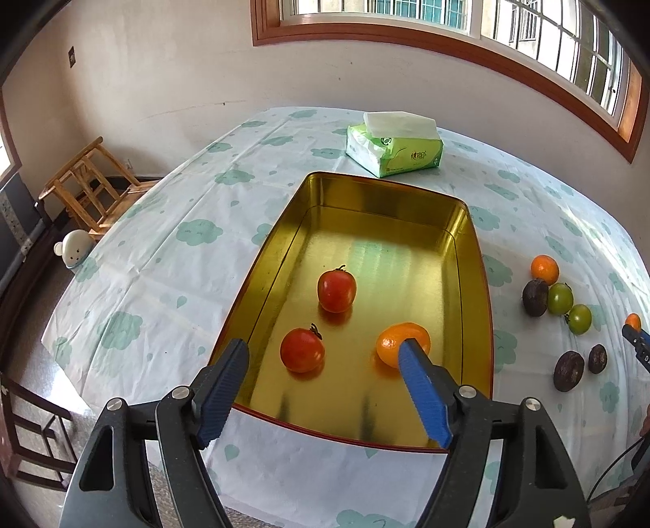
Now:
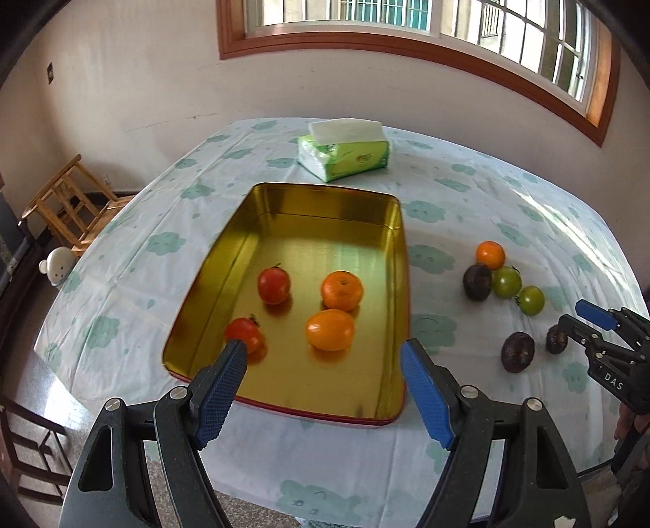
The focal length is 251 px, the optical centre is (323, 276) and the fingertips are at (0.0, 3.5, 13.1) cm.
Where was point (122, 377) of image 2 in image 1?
[145, 387]
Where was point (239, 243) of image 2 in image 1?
[289, 238]
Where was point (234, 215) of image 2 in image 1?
[288, 206]
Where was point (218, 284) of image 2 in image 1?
[267, 284]
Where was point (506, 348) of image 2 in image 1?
[559, 367]
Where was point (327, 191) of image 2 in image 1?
[388, 187]
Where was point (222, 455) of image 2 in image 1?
[269, 485]
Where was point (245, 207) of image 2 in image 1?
[297, 197]
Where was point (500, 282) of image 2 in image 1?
[554, 299]
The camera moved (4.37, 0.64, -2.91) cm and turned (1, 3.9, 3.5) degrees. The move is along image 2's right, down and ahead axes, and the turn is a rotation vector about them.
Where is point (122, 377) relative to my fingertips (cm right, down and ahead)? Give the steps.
Match in image 1: (145, 387)
Lens distortion: large, but it has little effect on this depth
Without the rotation = (145, 387) rotated by (-1, -3.9, -3.5) degrees = (124, 410)
Disparity in y = 410 - 377 = 33 px
Pixels from centre = 410 - 276 = 134 px
Depth = (focal length * move down - pixels from centre * move ahead) / disparity = (251 * 0.64 - 134 * (-2.91)) / 33 = (160.64 - (-389.94)) / 33 = 550.58 / 33 = 16.7 cm
Right of the camera ~ -19.2 cm
Down from the camera ~ 9.7 cm
From the fingertips = (right, down, depth) - fingertips = (-19.2, 9.7, 16.7) - (0.0, 3.5, 13.1) = (-19.2, 6.2, 3.6) cm
Between the fingers? no
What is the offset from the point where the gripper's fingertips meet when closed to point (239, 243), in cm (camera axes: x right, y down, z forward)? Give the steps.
Match in image 1: (289, 238)
Lens distortion: too large to triangulate
Depth ~ 27.4 cm
Right of the camera ~ -9.7 cm
Down from the camera ~ -3.7 cm
From the fingertips = (right, down, depth) - fingertips = (-9.7, -3.7, 27.4) - (0.0, 3.5, 13.1) = (-9.7, -7.2, 14.3) cm
Between the fingers? no
